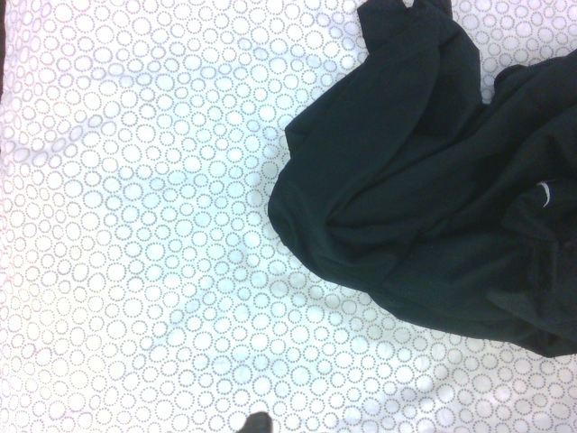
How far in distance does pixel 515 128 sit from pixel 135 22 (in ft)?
1.102

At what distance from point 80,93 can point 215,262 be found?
18.8 cm

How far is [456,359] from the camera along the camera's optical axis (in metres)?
0.463

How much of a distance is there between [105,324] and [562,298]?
36.4 cm

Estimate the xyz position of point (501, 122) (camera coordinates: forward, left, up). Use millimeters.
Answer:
(452, -175, 78)

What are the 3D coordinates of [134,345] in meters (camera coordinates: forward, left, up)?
(0.466, 0.130, -0.109)

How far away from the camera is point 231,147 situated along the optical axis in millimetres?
475

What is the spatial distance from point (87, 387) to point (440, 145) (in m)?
0.358

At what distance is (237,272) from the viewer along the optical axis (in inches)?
18.47

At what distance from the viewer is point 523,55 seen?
19.29 inches

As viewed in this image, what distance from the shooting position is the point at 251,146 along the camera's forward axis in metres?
0.475

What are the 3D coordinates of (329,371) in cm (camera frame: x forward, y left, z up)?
(46.4, -3.5, -13.0)

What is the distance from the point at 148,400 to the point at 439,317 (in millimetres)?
253

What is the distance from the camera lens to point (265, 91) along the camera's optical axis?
47.7cm

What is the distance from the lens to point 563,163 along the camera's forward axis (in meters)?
0.434

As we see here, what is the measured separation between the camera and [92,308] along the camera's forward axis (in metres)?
0.468

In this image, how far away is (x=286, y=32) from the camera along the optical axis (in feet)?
1.571

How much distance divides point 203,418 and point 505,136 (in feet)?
1.126
